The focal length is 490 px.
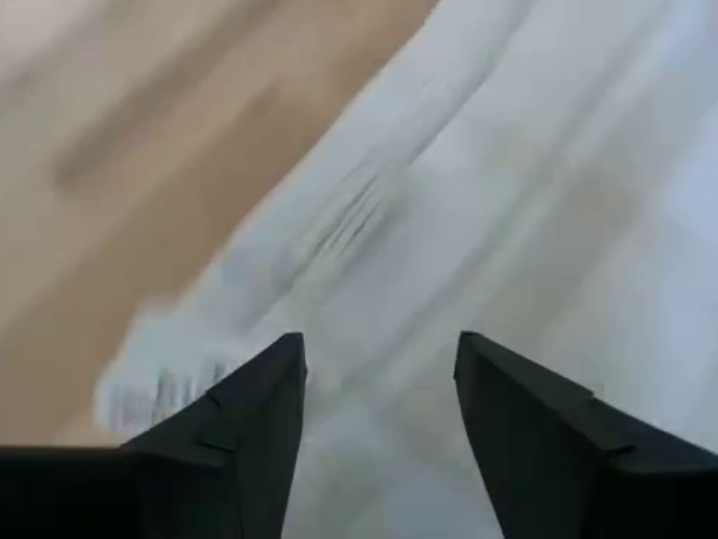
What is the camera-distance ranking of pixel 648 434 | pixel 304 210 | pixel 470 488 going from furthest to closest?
pixel 304 210 > pixel 470 488 > pixel 648 434

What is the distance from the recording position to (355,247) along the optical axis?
0.505 ft

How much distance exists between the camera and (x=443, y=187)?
159mm

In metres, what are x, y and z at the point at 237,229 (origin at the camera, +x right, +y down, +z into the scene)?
(-0.041, -0.013, 0.158)

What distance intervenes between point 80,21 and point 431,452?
0.212 metres

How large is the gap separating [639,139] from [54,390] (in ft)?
0.662

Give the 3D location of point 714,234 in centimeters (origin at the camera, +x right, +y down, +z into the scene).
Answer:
(10.4, -1.0, 15.0)

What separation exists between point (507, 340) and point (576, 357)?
0.019 meters

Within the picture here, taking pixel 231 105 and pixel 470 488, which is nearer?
pixel 470 488

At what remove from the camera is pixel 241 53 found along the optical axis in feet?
0.596

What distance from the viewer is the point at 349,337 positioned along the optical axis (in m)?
0.145

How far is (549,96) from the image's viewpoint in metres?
0.168

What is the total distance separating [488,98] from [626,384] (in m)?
0.100

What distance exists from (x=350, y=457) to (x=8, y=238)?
14.0cm

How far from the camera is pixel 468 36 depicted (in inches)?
7.01

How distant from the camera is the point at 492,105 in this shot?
16.8 cm

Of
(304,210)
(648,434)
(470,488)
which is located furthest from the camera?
(304,210)

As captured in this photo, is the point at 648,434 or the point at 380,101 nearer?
the point at 648,434

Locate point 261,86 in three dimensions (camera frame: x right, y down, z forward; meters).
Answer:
(-0.036, -0.067, 0.176)

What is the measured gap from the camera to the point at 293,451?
0.092 metres

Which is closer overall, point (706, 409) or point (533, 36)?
point (706, 409)

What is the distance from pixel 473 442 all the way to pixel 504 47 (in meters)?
0.141

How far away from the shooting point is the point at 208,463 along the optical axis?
0.171 ft
